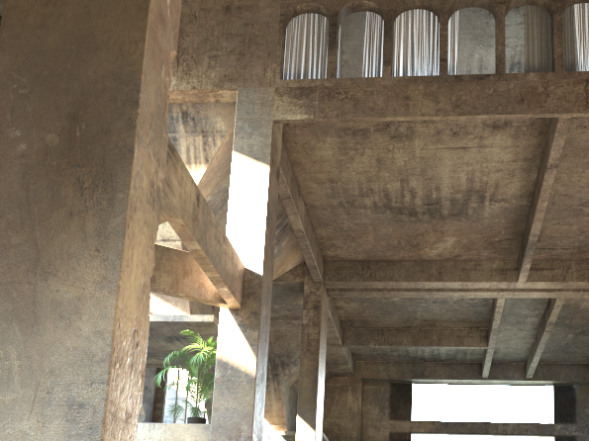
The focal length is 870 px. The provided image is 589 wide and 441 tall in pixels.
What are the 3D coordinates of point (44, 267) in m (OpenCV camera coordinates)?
(-1.63, 0.31, 5.78)

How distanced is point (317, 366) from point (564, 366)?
11.7 metres

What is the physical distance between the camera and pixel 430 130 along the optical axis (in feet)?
49.6

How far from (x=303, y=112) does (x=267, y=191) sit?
1416 mm

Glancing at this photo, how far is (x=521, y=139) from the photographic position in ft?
49.9

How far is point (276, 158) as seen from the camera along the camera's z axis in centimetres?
1422

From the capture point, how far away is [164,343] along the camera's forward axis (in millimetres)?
16529

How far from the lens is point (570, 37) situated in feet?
46.7

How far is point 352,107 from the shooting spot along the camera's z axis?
45.6 feet

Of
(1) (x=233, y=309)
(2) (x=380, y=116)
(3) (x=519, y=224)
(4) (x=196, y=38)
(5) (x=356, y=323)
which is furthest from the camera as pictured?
(5) (x=356, y=323)

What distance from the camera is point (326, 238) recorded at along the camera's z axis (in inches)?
773

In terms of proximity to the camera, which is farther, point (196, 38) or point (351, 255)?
point (351, 255)

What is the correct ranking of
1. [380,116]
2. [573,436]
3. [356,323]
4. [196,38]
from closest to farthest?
[380,116] < [196,38] < [356,323] < [573,436]

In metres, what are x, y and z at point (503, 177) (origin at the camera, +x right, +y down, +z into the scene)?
(3.90, -0.79, 16.48)

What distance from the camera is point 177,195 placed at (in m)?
9.90

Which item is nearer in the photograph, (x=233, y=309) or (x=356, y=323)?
(x=233, y=309)

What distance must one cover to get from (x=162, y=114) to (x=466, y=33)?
14303mm

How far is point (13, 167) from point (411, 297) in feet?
52.4

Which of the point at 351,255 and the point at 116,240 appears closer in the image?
the point at 116,240

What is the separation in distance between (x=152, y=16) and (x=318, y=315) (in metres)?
14.3

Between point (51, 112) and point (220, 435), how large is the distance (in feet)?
22.8

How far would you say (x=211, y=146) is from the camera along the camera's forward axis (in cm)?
1496

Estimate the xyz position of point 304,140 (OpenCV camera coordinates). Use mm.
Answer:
(182, -1363, 15737)
